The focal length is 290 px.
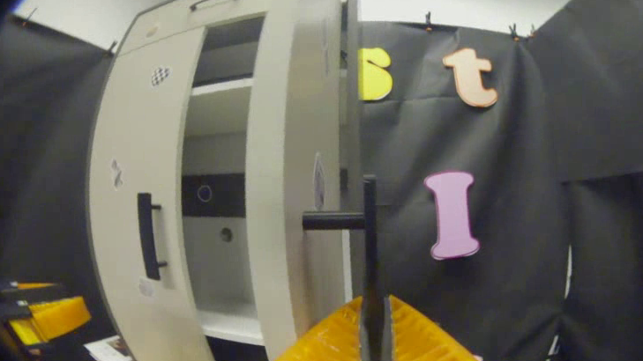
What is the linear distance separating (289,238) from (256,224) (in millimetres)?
14

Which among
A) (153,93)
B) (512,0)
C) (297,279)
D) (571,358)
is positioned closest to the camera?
(297,279)

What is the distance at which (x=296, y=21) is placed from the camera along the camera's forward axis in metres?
0.108

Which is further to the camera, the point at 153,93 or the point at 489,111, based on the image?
the point at 489,111

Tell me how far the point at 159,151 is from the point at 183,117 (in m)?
0.071

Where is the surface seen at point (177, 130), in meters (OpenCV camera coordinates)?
(-0.227, -0.087, 0.393)

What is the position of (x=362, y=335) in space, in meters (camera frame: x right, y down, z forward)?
(0.013, 0.068, 0.093)

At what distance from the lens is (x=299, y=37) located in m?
0.116

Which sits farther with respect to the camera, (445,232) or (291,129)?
(445,232)

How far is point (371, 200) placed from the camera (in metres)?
0.109

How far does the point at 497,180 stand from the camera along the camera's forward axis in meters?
0.784

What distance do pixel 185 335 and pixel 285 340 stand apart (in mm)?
425

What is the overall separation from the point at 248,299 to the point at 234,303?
4.1cm

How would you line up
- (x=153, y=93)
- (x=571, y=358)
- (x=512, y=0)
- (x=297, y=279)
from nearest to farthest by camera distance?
(x=297, y=279) → (x=153, y=93) → (x=571, y=358) → (x=512, y=0)

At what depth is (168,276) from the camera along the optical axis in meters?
0.379

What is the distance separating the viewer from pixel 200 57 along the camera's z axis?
0.533 m

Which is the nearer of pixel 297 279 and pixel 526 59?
pixel 297 279

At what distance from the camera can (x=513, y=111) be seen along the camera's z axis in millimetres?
792

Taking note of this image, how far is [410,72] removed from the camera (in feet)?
2.927

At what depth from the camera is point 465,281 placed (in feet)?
2.538

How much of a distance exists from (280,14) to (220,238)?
0.688 meters

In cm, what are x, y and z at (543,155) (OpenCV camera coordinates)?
(75.0, -10.9, 74.2)
